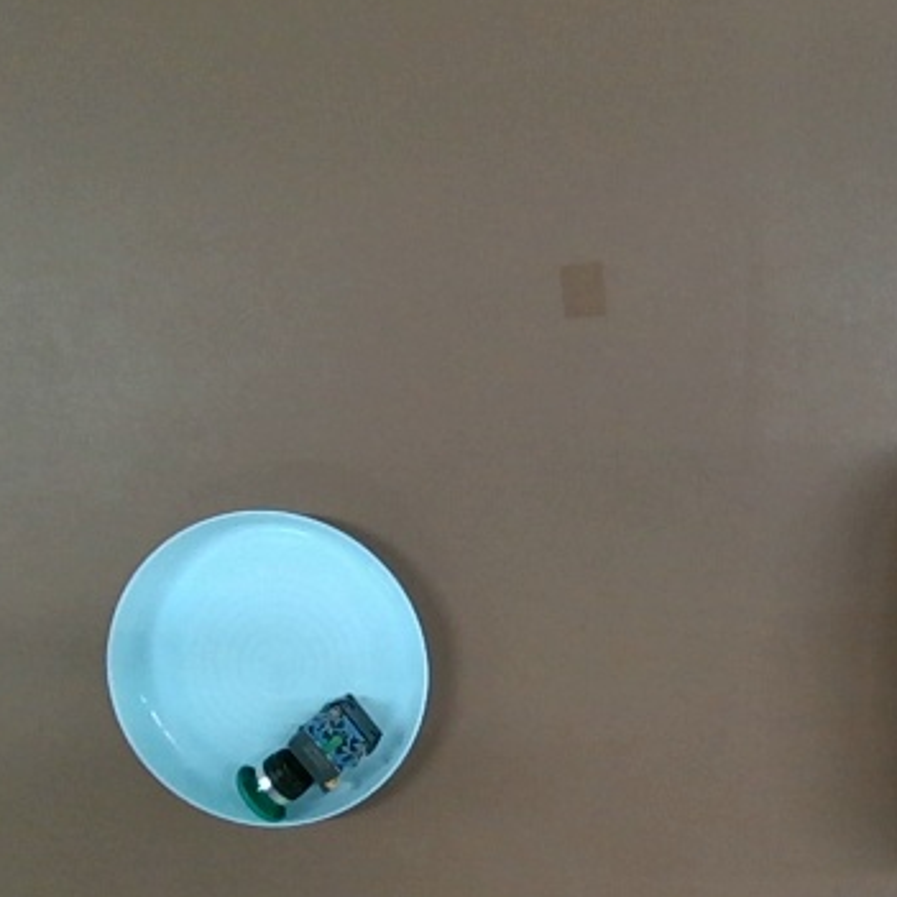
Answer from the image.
What's the depth to the blue plate?

58.2 centimetres

Does the blue plate measure less than 8 centimetres from side to side? Answer yes or no.

no

